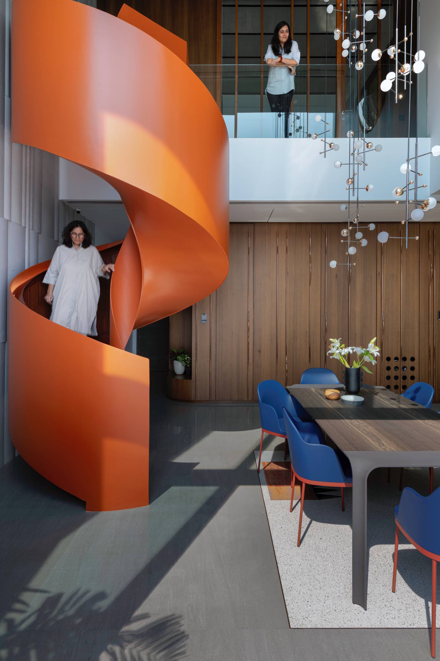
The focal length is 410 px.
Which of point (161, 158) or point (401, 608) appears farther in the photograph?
point (161, 158)

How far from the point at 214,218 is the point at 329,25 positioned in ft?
18.1

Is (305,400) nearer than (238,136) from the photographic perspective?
Yes

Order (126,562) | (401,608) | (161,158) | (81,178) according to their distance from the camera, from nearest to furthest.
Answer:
(401,608) < (126,562) < (161,158) < (81,178)

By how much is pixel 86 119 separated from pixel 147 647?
10.3ft

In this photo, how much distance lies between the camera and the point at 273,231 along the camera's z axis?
6.56 metres

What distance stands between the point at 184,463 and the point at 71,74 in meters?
3.39

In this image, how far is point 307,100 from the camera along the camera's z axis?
510 cm

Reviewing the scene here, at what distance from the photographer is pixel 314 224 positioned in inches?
257

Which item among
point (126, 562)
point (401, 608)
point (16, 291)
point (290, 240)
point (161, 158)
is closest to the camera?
point (401, 608)

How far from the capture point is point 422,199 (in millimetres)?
5074

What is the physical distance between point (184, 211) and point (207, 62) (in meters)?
5.01

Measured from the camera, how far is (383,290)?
21.4 feet

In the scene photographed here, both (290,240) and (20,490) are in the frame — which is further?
(290,240)

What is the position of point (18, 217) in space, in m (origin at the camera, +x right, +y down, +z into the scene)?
(-1.96, -1.11, 3.97)

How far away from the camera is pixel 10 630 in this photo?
6.12 feet

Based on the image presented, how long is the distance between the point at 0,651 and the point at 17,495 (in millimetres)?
1635

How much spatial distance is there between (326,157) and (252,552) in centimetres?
452

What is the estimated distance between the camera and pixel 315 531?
2.75m

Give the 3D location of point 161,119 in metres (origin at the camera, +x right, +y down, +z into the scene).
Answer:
(-0.43, -1.57, 3.03)

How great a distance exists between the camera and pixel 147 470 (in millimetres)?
3031

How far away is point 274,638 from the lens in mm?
1833

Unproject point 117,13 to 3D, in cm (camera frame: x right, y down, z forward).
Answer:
(-169, -526, 674)
